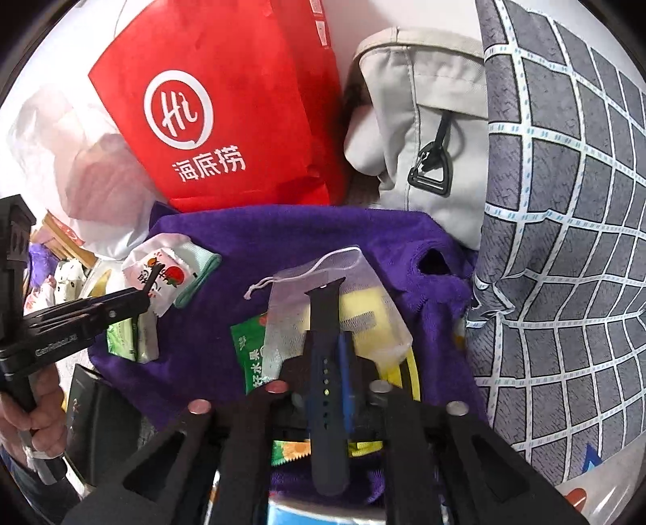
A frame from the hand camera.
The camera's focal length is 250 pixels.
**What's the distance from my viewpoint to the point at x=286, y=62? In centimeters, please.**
11.9 cm

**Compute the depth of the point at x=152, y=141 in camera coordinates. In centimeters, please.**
18.3 cm

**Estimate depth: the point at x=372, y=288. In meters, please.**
0.163 m

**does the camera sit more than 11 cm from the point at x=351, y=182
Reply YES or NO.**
YES

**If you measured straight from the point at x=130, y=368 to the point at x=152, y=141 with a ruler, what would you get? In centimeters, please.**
23.3 cm

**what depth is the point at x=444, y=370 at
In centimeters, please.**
12.5 cm

